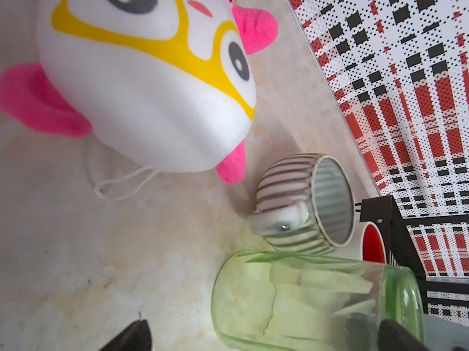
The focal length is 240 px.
### How far forward must the end effector still travel before its fingertips draw even with the white mug at 302,216 (cm)? Leave out the unit.
10.5

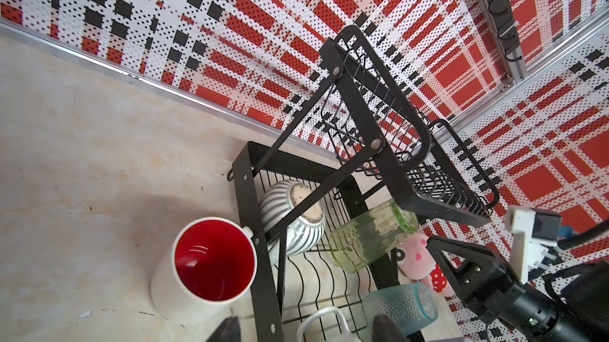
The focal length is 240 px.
### How far forward must the end effector still travel before its fingertips draw even with the mug at 204,273 (cm)? Leave out the unit.
15.6

